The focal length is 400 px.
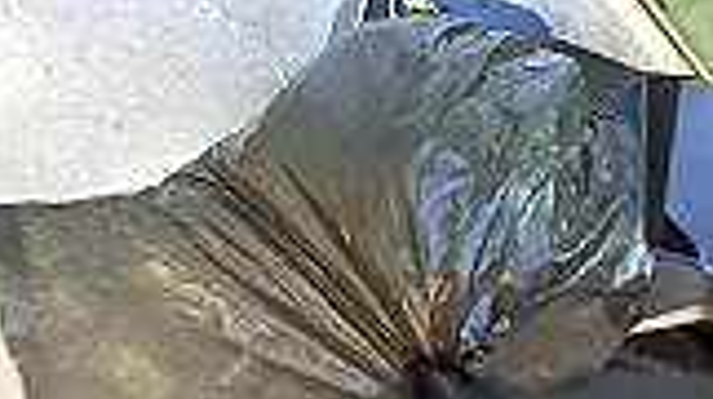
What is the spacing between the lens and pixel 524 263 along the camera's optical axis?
125mm

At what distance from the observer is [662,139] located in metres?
0.52

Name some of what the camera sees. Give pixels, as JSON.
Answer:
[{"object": "dark plastic trash bag", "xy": [352, 152]}]

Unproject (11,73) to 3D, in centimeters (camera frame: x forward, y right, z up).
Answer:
(63.9, -55.0, 20.2)

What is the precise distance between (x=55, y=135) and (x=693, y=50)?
124.5cm

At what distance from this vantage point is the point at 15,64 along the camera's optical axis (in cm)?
64.0

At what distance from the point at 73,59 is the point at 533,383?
792 mm

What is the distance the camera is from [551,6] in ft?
2.60

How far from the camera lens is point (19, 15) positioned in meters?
0.64

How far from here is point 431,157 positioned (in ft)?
0.42

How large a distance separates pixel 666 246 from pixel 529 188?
1.627ft

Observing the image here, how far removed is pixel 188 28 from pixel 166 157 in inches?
8.76

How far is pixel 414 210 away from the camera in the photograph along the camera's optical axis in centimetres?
12.0

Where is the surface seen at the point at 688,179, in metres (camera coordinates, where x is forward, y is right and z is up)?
(0.494, 0.411, 0.025)

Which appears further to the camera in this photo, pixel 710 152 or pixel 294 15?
pixel 294 15

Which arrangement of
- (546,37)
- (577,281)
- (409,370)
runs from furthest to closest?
(546,37), (577,281), (409,370)

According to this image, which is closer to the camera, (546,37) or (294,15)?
(546,37)

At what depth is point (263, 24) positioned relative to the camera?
0.70 m
